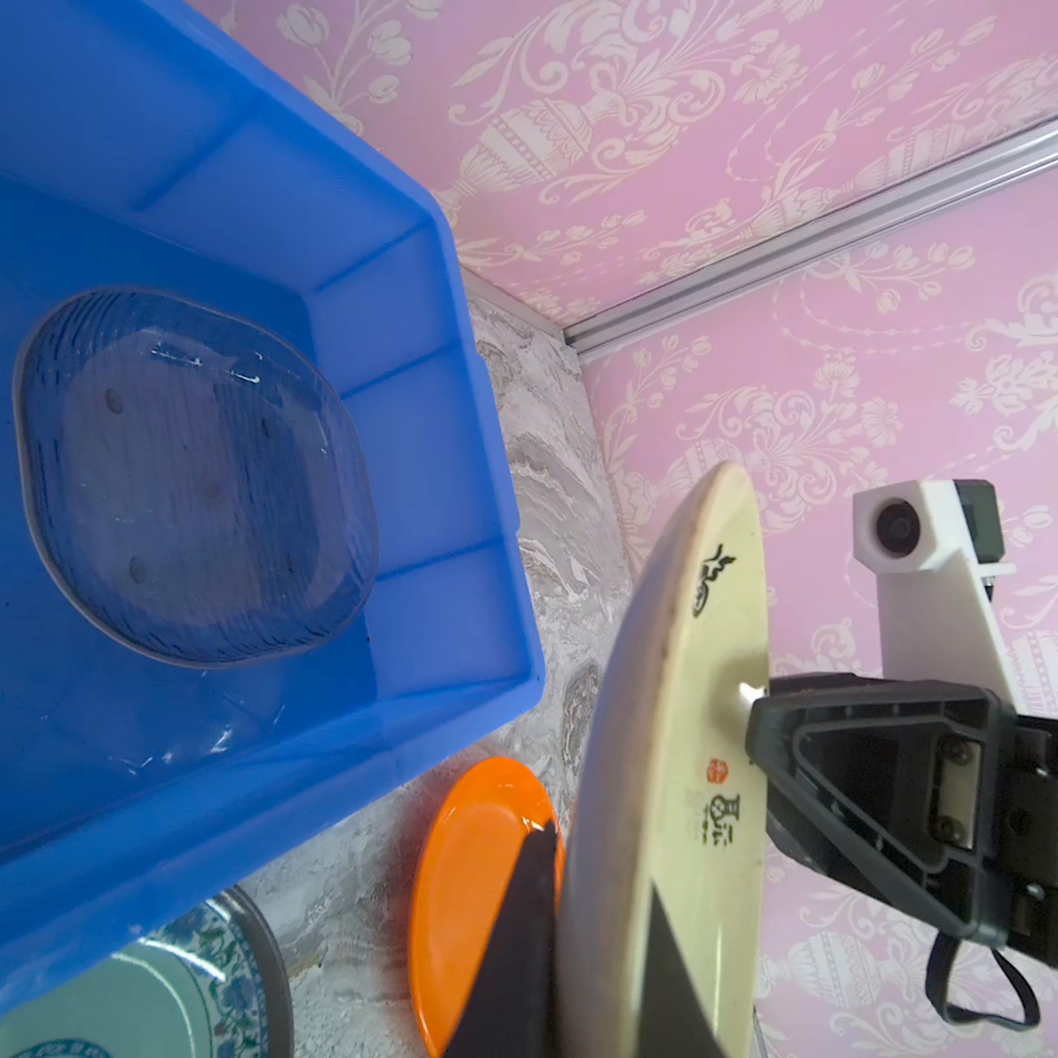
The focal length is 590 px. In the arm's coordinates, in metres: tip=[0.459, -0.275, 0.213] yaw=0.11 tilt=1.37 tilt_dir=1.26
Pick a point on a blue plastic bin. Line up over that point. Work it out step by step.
Blue plastic bin: pixel (11, 787)
Going straight down, the gripper lands at: (192, 893)
Offset right in the image ≈ -0.008 m
Offset up in the image ≈ 0.029 m
Image right, in the arm's axes = (cos(yaw), sin(yaw)) = (cos(0.11), sin(0.11)) = (0.994, 0.110)
Image up, in the arm's axes = (-sin(yaw), cos(yaw)) = (-0.110, 0.994)
Move = offset right × image right + offset up × image up = -0.008 × (0.994, 0.110) + 0.029 × (-0.110, 0.994) = (-0.011, 0.028) m
New position = tip + move = (0.459, -0.275) + (-0.011, 0.028) = (0.448, -0.247) m
Length of the move = √((-0.011)² + 0.028²) = 0.030 m
Lined up to begin with (within 0.02 m)? 0.030 ≥ 0.02, so no
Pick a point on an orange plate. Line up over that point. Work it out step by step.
Orange plate: pixel (494, 809)
Going straight down, the gripper lands at: (192, 893)
Offset right in the image ≈ 0.230 m
Offset up in the image ≈ 0.067 m
Image right, in the arm's axes = (cos(yaw), sin(yaw)) = (cos(0.11), sin(0.11)) = (0.994, 0.110)
Image up, in the arm's axes = (-sin(yaw), cos(yaw)) = (-0.110, 0.994)
Move = offset right × image right + offset up × image up = 0.230 × (0.994, 0.110) + 0.067 × (-0.110, 0.994) = (0.221, 0.092) m
New position = tip + move = (0.459, -0.275) + (0.221, 0.092) = (0.680, -0.183) m
Length of the move = √(0.221² + 0.092²) = 0.239 m
Lined up to begin with (within 0.02 m)? 0.239 ≥ 0.02, so no
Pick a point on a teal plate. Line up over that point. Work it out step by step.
Teal plate: pixel (188, 994)
Going straight down, the gripper lands at: (192, 893)
Offset right in the image ≈ 0.069 m
Offset up in the image ≈ -0.018 m
Image right, in the arm's axes = (cos(yaw), sin(yaw)) = (cos(0.11), sin(0.11)) = (0.994, 0.110)
Image up, in the arm's axes = (-sin(yaw), cos(yaw)) = (-0.110, 0.994)
Move = offset right × image right + offset up × image up = 0.069 × (0.994, 0.110) + (-0.018) × (-0.110, 0.994) = (0.071, -0.010) m
New position = tip + move = (0.459, -0.275) + (0.071, -0.010) = (0.530, -0.285) m
Length of the move = √(0.071² + (-0.010)²) = 0.072 m
Lined up to begin with (within 0.02 m)? 0.072 ≥ 0.02, so no
